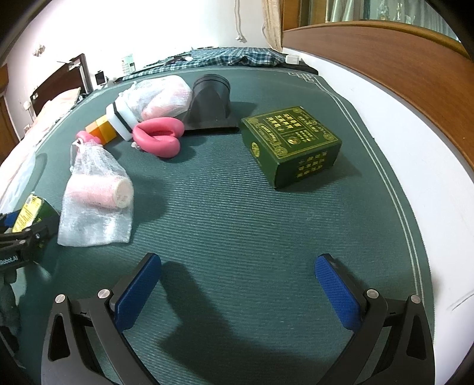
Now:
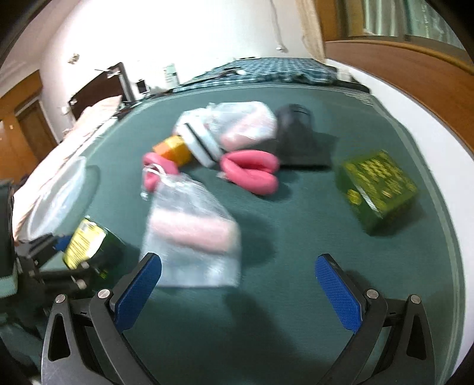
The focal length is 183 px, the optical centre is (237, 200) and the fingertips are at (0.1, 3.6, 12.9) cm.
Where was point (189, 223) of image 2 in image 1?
[90, 182]
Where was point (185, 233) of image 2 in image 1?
[87, 192]
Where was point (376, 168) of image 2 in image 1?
[285, 120]
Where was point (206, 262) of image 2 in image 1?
[104, 220]
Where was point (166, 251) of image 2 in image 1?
[76, 213]
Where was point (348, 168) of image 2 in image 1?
[249, 121]
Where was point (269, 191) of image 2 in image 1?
[171, 153]
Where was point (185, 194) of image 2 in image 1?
[91, 158]
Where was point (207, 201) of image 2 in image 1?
[107, 162]
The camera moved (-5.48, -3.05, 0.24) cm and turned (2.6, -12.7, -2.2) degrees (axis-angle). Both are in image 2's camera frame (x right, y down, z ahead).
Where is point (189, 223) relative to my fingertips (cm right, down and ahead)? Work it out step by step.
In image 1: (90, 182)
Lens distortion: too large to triangulate
Estimated depth ≈ 13.3 cm
Right of the camera = (x - centre x) · depth / focal length = (189 - 237) · 13.3 / 183 = -3.5 cm
Down from the camera = (y - centre y) · depth / focal length = (223 - 200) · 13.3 / 183 = 1.7 cm
Offset = (right, down, depth) - fingertips = (-3.5, 1.7, 13.3) - (0.1, 3.6, 12.9) = (-3.6, -1.9, 0.4) cm
Would closing now pinch that exact spot? maybe
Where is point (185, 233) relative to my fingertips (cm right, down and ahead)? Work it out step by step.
In image 1: (87, 192)
Lens distortion: too large to triangulate
Estimated depth ≈ 13.2 cm
Right of the camera ≈ -3.9 cm
Down from the camera ≈ 2.4 cm
Offset = (right, down, depth) - fingertips = (-3.9, 2.4, 13.2) - (0.1, 3.6, 12.9) = (-4.0, -1.2, 0.3) cm
Would closing now pinch that exact spot? maybe
